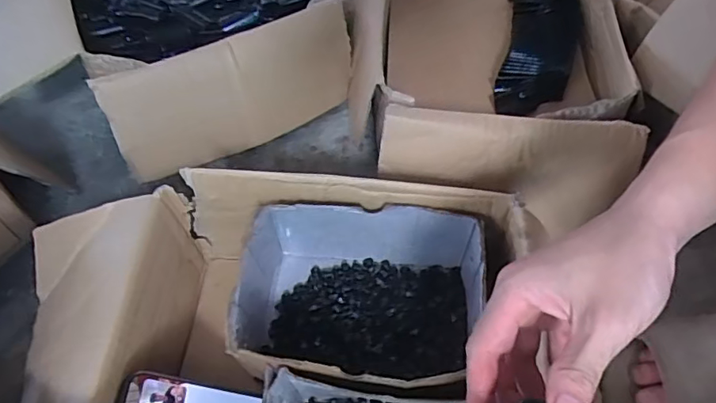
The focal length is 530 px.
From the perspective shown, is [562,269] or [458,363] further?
[458,363]

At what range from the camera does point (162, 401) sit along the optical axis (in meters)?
0.41

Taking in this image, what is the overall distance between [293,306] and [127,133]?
0.919ft

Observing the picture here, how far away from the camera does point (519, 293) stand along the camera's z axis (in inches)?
11.34

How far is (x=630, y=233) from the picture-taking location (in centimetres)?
27.7

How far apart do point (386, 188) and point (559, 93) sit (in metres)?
0.31

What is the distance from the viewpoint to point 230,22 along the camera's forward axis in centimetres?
67.3

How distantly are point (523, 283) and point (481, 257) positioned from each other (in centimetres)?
16.9

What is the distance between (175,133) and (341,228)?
254mm

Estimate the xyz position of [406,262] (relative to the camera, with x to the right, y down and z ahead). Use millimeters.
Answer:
(52, 64, 557)

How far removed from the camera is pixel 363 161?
66.6cm

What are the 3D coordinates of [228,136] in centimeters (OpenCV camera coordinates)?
(-16.1, -8.1, 66.0)

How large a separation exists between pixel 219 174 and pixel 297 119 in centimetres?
22.2

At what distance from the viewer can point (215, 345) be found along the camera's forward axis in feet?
1.74

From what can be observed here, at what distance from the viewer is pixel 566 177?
52.7 centimetres

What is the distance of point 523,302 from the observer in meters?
0.29

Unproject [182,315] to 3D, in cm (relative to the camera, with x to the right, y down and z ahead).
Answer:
(-16.7, 10.9, 50.8)

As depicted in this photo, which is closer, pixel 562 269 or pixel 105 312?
pixel 562 269

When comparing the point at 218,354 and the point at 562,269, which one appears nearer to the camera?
the point at 562,269

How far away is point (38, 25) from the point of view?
0.64 metres

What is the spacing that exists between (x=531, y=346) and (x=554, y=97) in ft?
1.37

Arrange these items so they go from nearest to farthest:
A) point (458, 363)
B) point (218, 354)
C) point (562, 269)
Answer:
point (562, 269), point (458, 363), point (218, 354)

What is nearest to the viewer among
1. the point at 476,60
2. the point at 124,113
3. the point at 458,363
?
the point at 458,363
